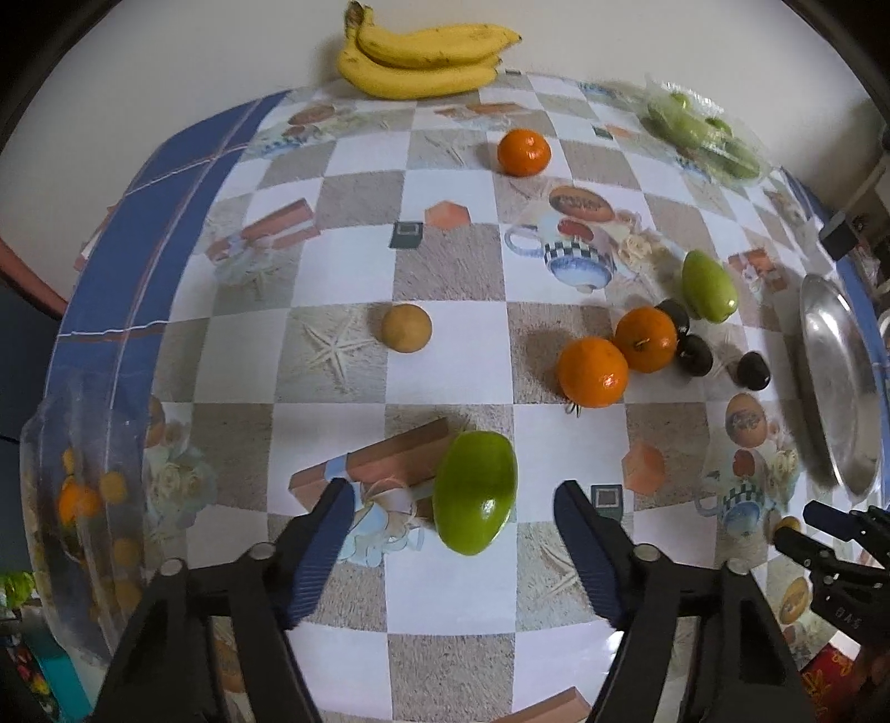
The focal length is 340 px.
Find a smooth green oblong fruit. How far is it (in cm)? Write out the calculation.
Position in the image: (473, 491)
Opposite edges: (433, 486), (516, 499)
Size in pixels = sqrt((516 - 433)^2 + (499 - 486)^2) = 84 px
Physical size: about 3.6 cm
Distance from the camera = focal length * physical size / size in pixels = 340 * 3.6 / 84 = 14.6 cm
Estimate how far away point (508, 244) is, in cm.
20.5
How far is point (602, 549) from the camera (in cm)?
7.1
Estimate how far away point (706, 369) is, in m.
0.167
